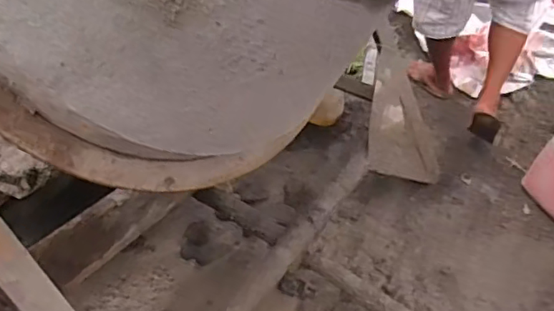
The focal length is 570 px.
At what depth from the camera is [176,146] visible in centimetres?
87.9

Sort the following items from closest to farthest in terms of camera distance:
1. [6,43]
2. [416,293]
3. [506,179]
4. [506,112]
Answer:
[6,43], [416,293], [506,179], [506,112]

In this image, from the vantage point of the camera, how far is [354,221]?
1.560m

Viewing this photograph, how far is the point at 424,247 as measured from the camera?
4.830 feet

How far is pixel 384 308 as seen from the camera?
4.150 feet

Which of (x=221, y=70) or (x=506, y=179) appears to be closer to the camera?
(x=221, y=70)

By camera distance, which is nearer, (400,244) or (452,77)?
(400,244)

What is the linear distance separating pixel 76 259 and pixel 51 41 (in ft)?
2.131

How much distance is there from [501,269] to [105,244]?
954mm

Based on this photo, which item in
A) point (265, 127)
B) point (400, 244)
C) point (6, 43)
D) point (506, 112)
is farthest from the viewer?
point (506, 112)

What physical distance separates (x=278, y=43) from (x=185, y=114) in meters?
0.180

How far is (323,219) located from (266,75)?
0.630 metres

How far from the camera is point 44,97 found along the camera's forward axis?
2.580 feet

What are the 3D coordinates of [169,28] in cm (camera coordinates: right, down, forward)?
(-13.4, -15.8, 70.4)

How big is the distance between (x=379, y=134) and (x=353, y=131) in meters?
0.305

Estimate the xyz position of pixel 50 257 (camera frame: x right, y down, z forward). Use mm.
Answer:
(-491, 222, 1218)

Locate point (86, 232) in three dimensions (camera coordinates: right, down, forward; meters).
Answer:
(-0.428, 0.173, 1.262)

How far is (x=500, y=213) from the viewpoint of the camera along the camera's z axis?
155.1cm

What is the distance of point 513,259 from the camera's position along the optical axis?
144.0cm

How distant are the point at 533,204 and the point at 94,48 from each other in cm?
129.5

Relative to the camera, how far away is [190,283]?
1.502 meters

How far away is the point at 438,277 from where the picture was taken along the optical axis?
1398 mm

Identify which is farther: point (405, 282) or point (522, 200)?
point (522, 200)
